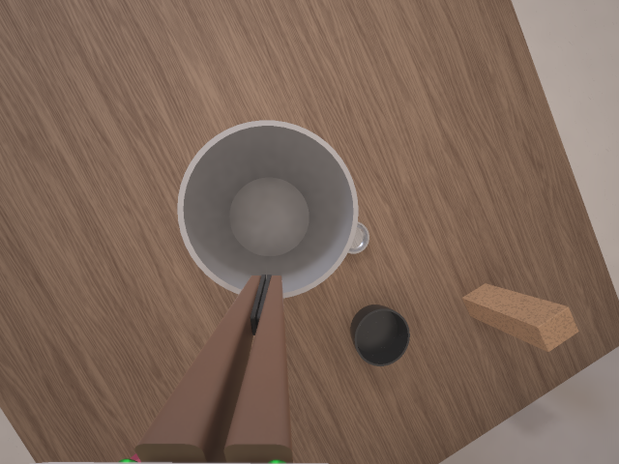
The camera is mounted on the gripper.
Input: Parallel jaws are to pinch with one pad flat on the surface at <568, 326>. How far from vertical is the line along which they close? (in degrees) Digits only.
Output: 0
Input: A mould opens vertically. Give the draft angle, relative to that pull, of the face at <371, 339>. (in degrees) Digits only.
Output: 90
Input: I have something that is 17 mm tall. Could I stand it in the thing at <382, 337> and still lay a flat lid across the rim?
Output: Yes
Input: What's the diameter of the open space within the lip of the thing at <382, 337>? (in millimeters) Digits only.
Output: 84
